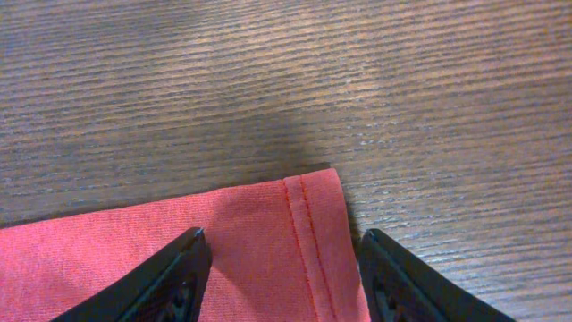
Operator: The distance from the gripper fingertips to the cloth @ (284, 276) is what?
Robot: 9 millimetres.
